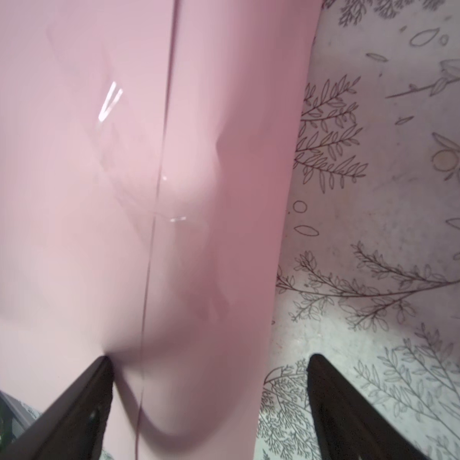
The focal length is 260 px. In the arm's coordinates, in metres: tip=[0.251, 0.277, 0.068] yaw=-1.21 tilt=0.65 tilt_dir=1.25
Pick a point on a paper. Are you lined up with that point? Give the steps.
Paper: pixel (85, 200)
Going straight down, the gripper lands at: (259, 314)
Gap right in the picture ~ -0.030 m
Gap up in the picture ~ 0.058 m
Picture right, in the arm's axes = (cos(yaw), sin(yaw)) = (cos(-1.21), sin(-1.21)) = (0.353, -0.936)
Picture up, in the arm's axes = (-sin(yaw), cos(yaw)) = (0.936, 0.353)
Move = gap right * picture right + gap up * picture up = -0.030 * (0.353, -0.936) + 0.058 * (0.936, 0.353) = (0.044, 0.049) m
New position = tip + move = (0.251, 0.277) + (0.044, 0.049) = (0.295, 0.326) m
Distance to move = sqrt(0.044**2 + 0.049**2) = 0.066 m
Lined up (within 0.02 m)? 0.066 >= 0.02, so no
